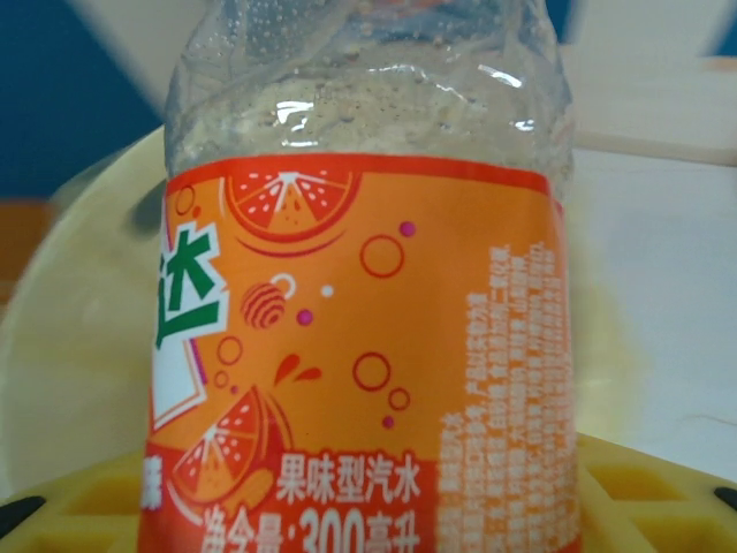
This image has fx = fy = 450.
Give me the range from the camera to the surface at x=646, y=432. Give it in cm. Roughly 40.3 cm.
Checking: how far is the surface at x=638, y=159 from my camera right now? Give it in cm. Roughly 52.9 cm.
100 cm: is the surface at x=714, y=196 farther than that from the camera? No.
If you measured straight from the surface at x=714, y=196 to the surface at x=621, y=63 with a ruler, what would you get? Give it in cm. Roughly 18.0 cm.
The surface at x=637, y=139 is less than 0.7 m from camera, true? Yes.
